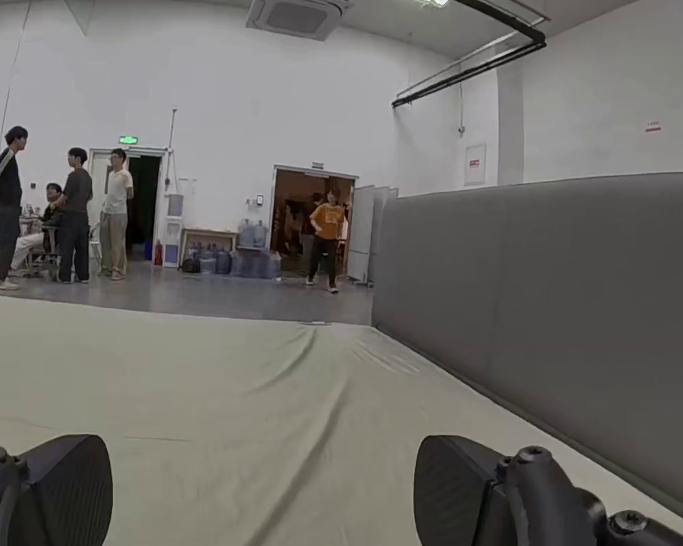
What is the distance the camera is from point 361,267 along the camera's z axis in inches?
282.09

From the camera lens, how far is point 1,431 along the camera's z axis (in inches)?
15.90

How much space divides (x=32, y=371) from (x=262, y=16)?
14.587 feet

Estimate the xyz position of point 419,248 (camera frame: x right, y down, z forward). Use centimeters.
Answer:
(25.3, -7.8, 125.0)

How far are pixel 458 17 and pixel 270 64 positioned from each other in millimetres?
3862

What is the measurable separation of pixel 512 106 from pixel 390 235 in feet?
25.122

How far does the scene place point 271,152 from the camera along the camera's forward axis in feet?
23.213

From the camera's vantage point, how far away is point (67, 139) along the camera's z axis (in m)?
5.655

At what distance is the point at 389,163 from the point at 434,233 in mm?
7128

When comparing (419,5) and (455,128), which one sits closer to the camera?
(419,5)

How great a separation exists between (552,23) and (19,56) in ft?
34.046

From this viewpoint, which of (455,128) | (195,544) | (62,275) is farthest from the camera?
(455,128)

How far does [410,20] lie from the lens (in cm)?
682.8

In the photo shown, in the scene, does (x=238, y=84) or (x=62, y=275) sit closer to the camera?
(x=62, y=275)

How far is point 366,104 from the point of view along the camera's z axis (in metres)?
7.625

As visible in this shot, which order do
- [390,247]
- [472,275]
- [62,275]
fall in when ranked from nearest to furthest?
[472,275], [390,247], [62,275]

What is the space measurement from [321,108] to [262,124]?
4.065ft

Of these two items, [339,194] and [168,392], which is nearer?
[168,392]

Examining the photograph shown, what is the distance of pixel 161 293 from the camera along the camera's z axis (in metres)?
4.322

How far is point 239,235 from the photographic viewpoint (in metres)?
6.635

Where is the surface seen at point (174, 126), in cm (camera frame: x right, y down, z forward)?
(-299.8, -272.5, 637.7)

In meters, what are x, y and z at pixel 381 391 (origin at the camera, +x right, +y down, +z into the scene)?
(0.098, 0.271, 0.875)

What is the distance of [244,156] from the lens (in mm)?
6899
